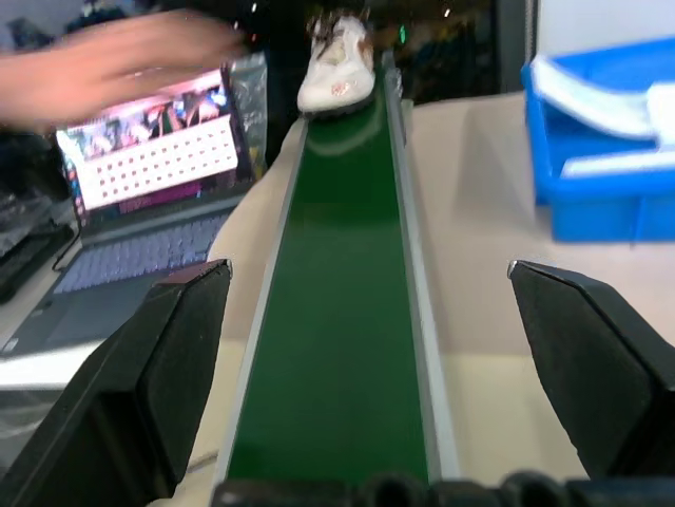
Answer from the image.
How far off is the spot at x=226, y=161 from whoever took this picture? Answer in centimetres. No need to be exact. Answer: That's 60 centimetres.
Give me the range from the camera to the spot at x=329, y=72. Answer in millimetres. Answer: It's 393 millimetres away.
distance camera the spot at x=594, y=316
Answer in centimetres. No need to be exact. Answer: Depth: 7 centimetres.
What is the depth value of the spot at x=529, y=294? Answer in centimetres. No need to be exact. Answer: The camera is 10 centimetres from the spot at x=529, y=294.
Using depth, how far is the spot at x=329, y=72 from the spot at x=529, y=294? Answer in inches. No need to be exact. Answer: Roughly 14 inches.
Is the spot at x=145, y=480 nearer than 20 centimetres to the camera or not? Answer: yes
